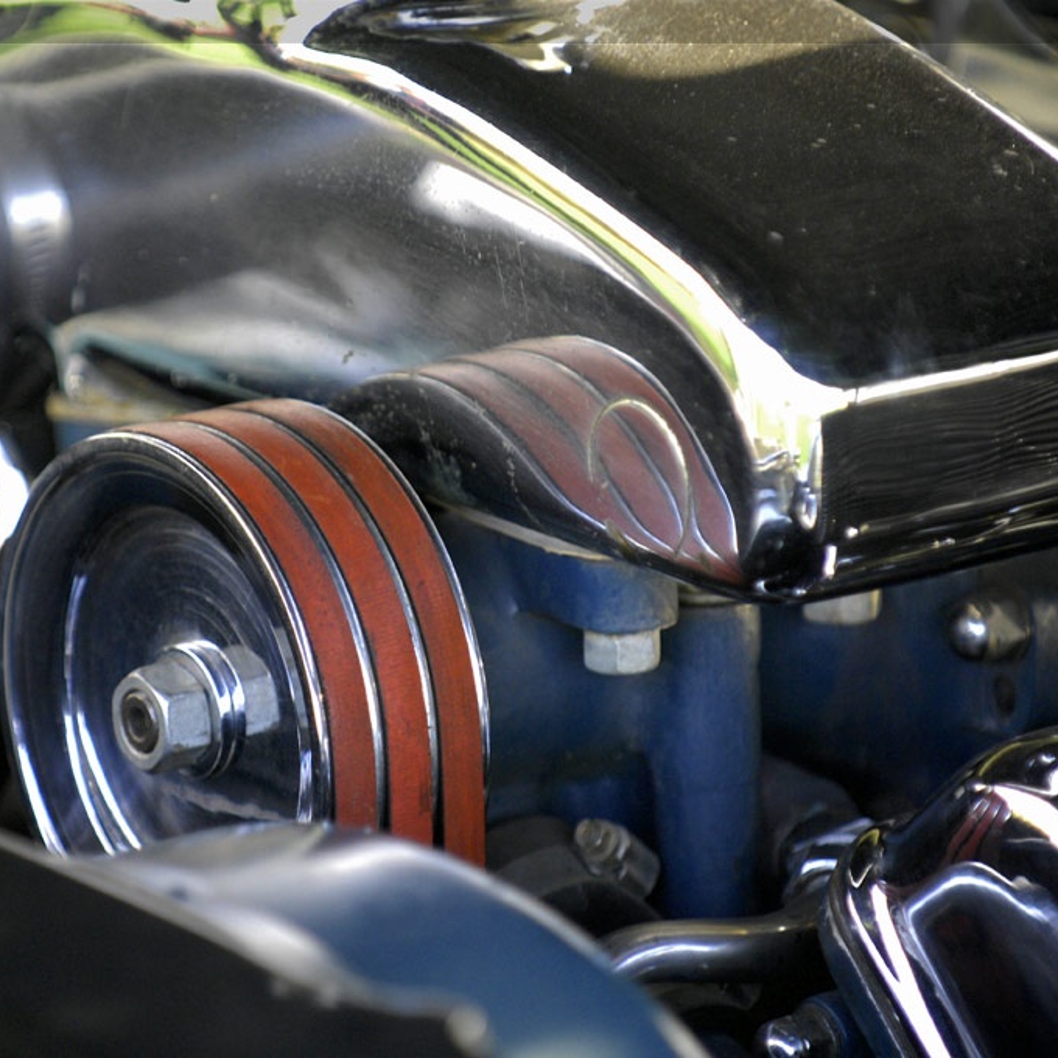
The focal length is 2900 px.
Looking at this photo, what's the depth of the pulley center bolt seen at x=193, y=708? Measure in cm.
Somewhere near 69.0 cm.

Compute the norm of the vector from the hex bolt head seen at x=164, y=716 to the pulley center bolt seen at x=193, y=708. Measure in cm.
Around 0.7 cm.

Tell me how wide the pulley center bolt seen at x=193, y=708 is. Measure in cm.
3.1 cm

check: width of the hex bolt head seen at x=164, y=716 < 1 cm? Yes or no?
No.

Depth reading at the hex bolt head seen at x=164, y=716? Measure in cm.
The hex bolt head seen at x=164, y=716 sits about 68.9 cm away.

